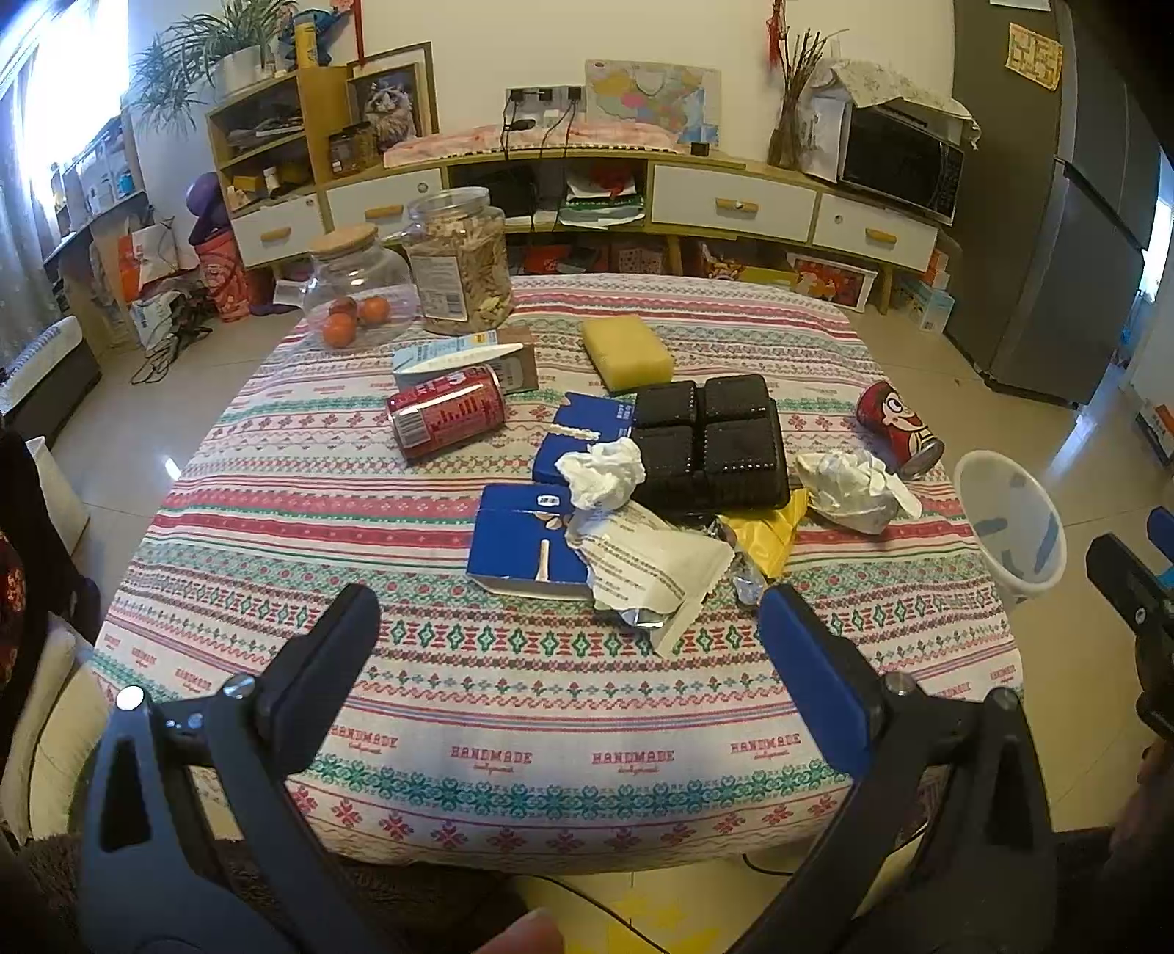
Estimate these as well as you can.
What's the camera depth reading for the red soda can at (458,405)? Measure in centimeters.
Answer: Around 31.6 centimetres.
What does the red soda can at (458,405) measure across? Measure in centimeters.
Answer: Around 4.9 centimetres.
what is distance between the small carton at (507,349) and the torn white wrapper at (642,564)
Measure in centimeters.
Answer: Around 20.3 centimetres.
As seen in the photo, which lies farther from the camera: the yellow sponge or the torn white wrapper at (642,564)?
Answer: The yellow sponge.
how long is the red soda can at (458,405)
Measure in centimeters.
Answer: Around 8.3 centimetres.
Looking at this photo, what's the depth of the small carton at (507,349)? Measure in centimeters.
Answer: Around 34.9 centimetres.
